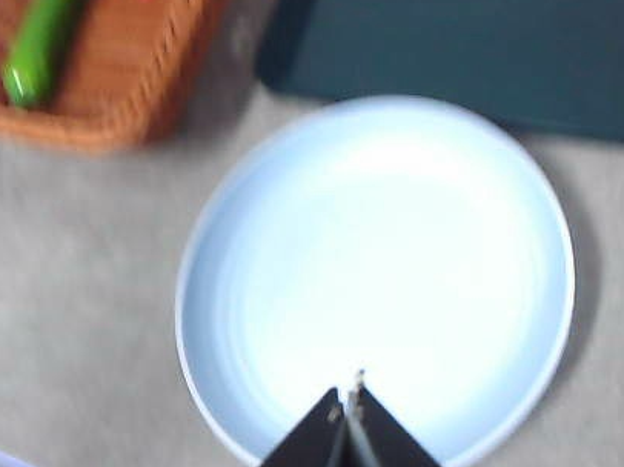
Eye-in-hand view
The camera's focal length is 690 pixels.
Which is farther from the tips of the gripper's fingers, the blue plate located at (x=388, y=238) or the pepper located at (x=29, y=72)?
the pepper
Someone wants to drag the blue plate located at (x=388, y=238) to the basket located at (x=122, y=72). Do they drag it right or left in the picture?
left
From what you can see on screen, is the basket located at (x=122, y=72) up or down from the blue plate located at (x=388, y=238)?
up
